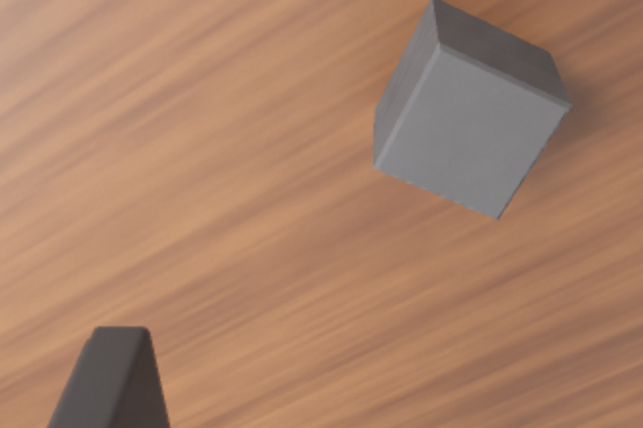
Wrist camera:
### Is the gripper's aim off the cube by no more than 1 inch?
yes

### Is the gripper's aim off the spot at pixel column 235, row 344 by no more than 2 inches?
no

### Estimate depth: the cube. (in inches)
8.0 inches

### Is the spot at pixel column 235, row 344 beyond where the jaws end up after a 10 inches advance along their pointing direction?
no

